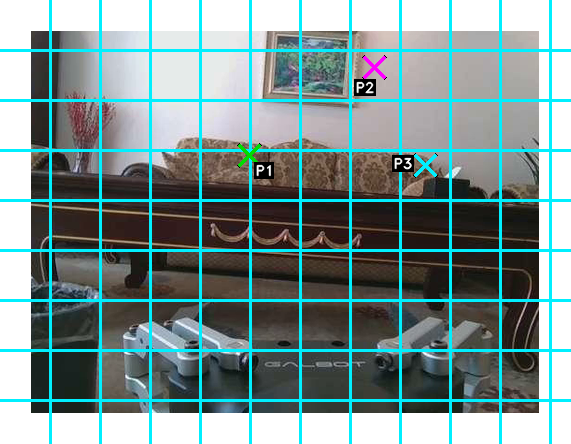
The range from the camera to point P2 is 3.1 m.
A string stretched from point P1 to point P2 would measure 1.3 m.
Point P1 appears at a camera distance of 2.9 m.
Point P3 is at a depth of 2.8 m.
